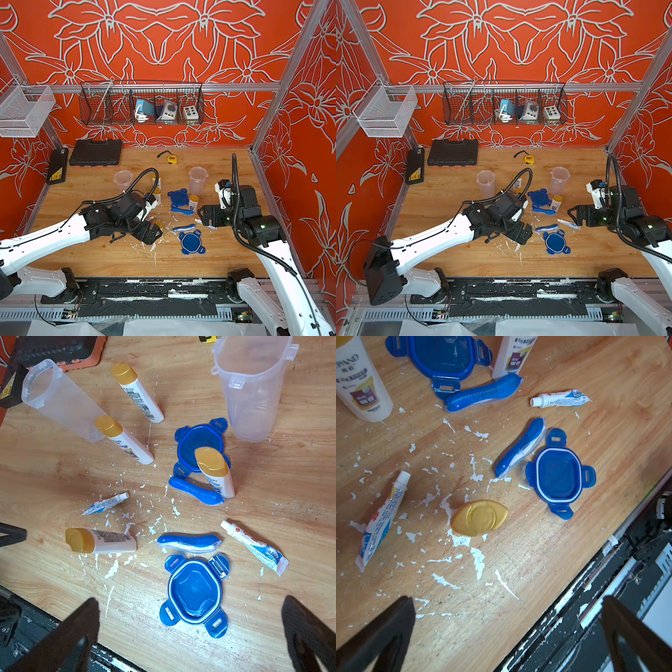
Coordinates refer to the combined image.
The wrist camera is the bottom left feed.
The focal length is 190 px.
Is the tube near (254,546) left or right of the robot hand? Right
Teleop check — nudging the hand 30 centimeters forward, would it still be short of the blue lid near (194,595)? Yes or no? No
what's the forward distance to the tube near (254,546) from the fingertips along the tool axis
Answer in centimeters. Approximately 14.7 centimeters
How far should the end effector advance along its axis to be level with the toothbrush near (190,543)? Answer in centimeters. Approximately 17.5 centimeters
